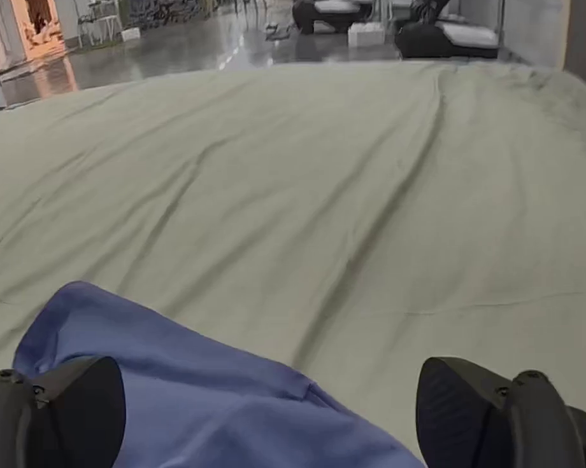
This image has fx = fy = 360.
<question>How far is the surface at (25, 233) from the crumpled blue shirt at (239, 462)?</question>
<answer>37.1 cm</answer>
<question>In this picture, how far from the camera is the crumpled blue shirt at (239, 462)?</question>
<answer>17.2 cm</answer>
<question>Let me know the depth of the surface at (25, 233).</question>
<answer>36.1 cm</answer>
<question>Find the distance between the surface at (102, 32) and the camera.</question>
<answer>509.9 cm</answer>
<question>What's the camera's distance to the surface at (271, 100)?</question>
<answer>63.5 cm</answer>
